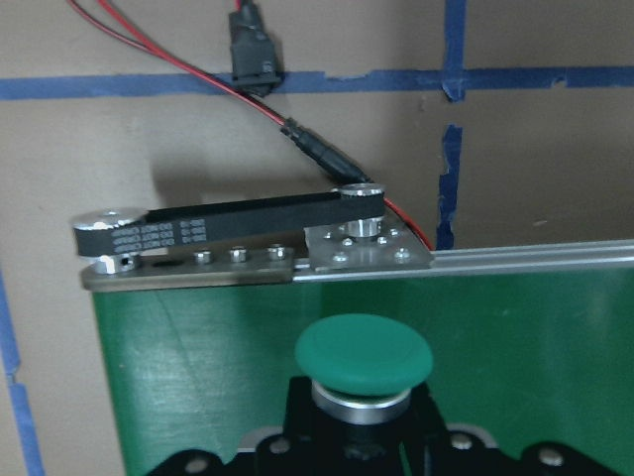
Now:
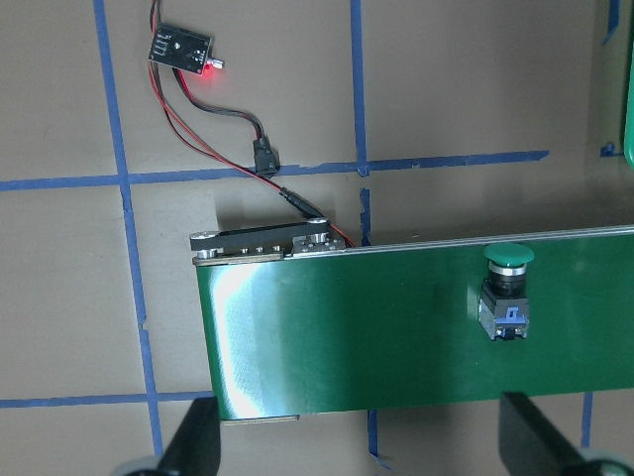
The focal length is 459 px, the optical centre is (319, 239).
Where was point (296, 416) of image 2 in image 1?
out of view
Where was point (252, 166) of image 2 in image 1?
[225, 69]
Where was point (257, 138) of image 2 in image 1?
[237, 7]
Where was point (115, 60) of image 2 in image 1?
out of view
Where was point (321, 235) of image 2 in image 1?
[370, 222]
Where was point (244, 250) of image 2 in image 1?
[202, 255]
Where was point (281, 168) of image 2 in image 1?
[287, 76]
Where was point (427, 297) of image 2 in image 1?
[605, 365]
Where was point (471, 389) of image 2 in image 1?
out of view
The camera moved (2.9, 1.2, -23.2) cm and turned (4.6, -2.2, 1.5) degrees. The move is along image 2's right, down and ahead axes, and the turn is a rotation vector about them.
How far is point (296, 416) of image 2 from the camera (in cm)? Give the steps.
Same point in image 1: out of view, so can't triangulate
Depth ≈ 43.5 cm
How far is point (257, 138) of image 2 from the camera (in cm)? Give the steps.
Same point in image 1: (237, 7)
Lens distortion: small
With the camera's turn undone = (237, 7) rotated by (-4.6, 2.2, -1.5) degrees = (252, 55)
Disparity in y = 55 − 138 = -83 px
Pixels from centre = 55 − 239 = -184 px
Depth = (focal length × move down − pixels from centre × move ahead) ÷ disparity = (459 × 1.2 − (-184) × (-23.2)) ÷ (-83) = (550.8 − 4268.8) ÷ (-83) = -3718 ÷ (-83) = 44.8 cm
